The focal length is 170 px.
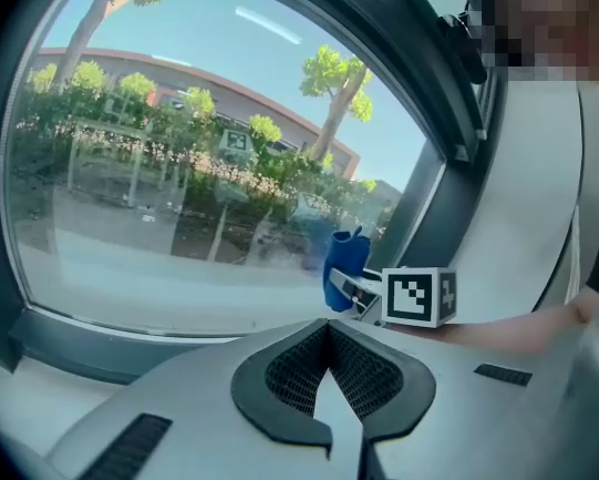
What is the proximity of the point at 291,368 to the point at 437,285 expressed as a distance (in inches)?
6.14

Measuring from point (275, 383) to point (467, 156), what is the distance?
54.3cm

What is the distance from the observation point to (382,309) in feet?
0.564

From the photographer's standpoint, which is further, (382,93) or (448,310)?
(382,93)

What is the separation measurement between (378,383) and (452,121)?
1.453 ft

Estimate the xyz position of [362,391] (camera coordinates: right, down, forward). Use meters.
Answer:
(0.030, 0.080, 0.066)

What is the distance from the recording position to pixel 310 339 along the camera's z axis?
0.085 metres

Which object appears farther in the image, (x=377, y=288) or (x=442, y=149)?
(x=442, y=149)

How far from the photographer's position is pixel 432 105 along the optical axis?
213 mm

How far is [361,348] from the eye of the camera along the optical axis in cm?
7.0

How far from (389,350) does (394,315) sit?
0.122m

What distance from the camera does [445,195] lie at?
0.345 m

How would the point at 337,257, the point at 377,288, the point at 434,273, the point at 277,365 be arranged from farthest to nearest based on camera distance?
the point at 337,257
the point at 377,288
the point at 434,273
the point at 277,365

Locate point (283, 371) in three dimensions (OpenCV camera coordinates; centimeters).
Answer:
(-0.9, 6.0, 6.6)

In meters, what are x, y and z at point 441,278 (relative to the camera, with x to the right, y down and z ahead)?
(0.146, 0.042, 0.136)

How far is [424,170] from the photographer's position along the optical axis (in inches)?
14.67

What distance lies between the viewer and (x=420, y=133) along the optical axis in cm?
30.6

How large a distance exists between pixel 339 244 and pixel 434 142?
37.1 cm

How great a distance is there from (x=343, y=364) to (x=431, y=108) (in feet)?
1.415

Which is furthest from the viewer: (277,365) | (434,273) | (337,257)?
(337,257)

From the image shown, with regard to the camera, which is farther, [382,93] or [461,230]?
[461,230]

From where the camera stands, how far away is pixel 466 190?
0.297m

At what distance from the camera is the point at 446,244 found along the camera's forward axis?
1.110ft
